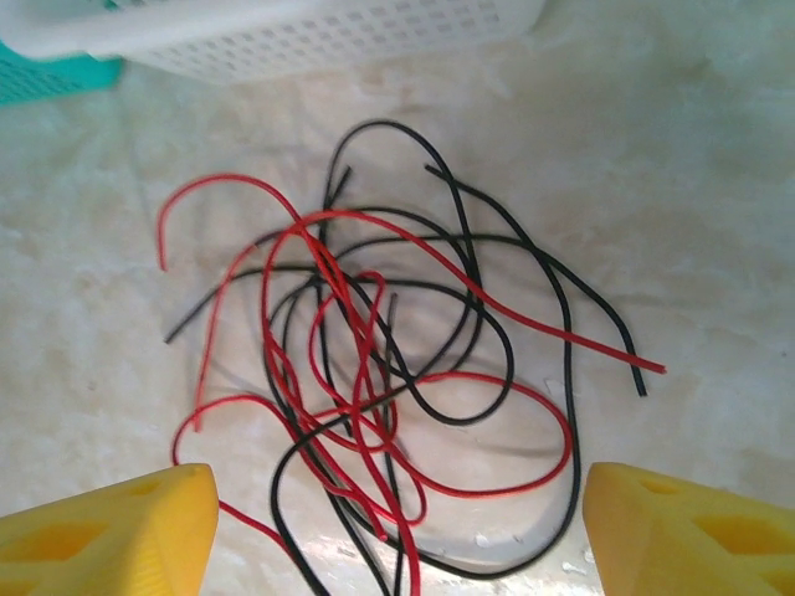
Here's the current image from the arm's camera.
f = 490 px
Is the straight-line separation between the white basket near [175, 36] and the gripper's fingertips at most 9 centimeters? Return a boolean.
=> false
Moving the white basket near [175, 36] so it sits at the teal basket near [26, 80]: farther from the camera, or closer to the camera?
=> farther
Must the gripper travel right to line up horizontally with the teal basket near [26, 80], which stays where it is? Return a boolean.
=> false
